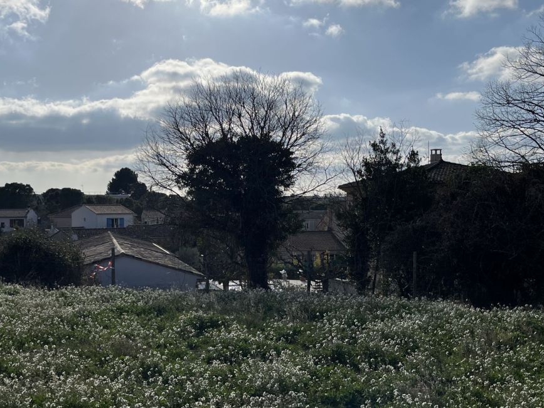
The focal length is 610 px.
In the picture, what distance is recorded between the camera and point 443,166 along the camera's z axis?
2989 cm

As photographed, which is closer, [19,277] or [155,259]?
[19,277]

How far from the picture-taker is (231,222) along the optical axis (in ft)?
72.5

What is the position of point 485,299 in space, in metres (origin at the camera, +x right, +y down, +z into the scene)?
(5.78, 2.59, 16.63)

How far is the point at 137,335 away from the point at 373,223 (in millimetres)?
12227

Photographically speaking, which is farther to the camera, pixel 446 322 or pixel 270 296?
pixel 270 296

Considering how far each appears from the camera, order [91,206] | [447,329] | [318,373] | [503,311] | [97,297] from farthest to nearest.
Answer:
[91,206], [97,297], [503,311], [447,329], [318,373]

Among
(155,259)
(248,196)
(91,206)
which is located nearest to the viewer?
(248,196)

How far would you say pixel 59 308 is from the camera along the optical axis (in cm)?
1371

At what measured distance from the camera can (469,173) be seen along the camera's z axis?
17994 mm

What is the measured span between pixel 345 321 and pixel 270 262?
37.2ft

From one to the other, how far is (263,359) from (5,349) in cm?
439

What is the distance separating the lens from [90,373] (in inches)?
350

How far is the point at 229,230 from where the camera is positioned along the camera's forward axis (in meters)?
22.1

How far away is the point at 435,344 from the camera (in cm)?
984

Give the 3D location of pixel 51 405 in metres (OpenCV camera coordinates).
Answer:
(-2.62, 2.39, 7.24)

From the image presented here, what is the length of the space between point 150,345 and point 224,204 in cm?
1181

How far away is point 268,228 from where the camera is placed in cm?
2167

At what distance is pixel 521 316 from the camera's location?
37.4 feet

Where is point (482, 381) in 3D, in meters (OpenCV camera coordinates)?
(2.72, 2.29, 7.93)

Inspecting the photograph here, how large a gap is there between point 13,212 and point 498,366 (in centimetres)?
7675

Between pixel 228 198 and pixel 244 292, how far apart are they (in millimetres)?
6172

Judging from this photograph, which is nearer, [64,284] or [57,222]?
[64,284]
